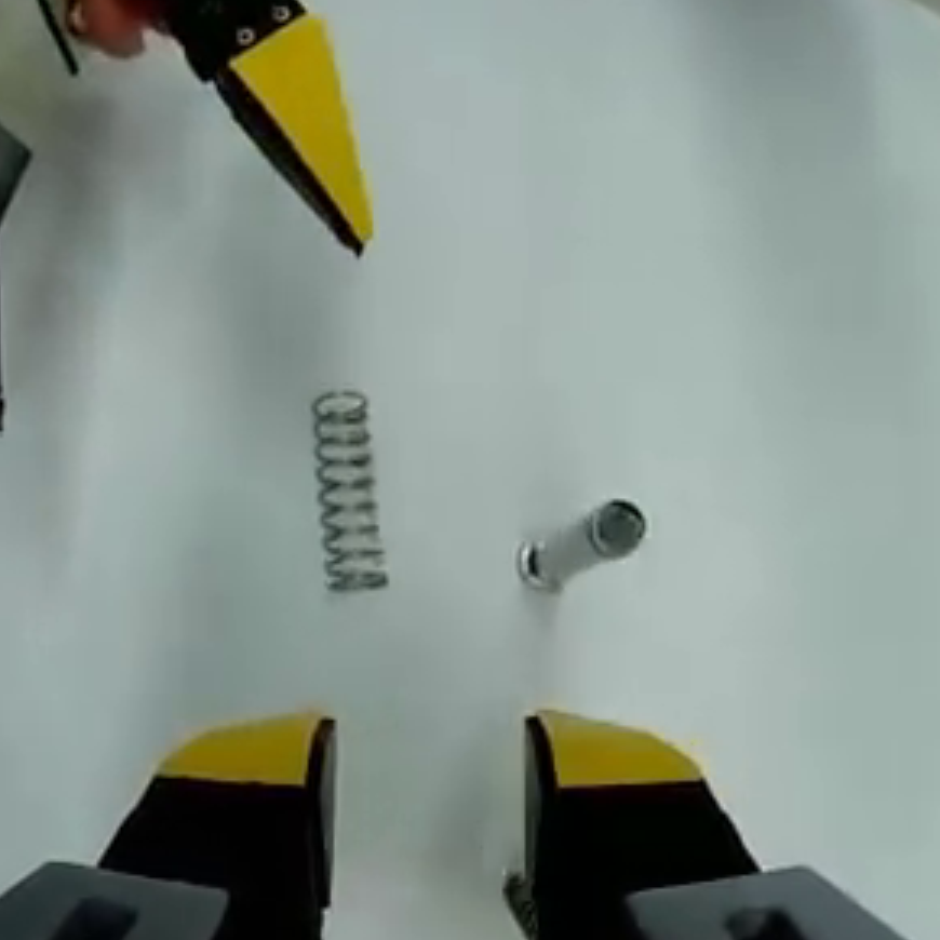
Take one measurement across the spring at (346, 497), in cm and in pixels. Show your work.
Actual size: about 5.6 cm
Opposite edges: (335, 390), (357, 589)
Size in pixels = sqrt((357 - 335)^2 + (589 - 390)^2) = 200 px
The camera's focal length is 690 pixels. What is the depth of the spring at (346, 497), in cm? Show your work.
Depth = focal length * actual size / size in pixels = 690 * 5.6 / 200 = 19.3 cm
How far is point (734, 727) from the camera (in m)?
0.168
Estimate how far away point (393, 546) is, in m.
0.181
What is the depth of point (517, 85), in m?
0.241
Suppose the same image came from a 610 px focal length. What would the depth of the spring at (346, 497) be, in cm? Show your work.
Depth = focal length * actual size / size in pixels = 610 * 5.6 / 200 = 17.1 cm
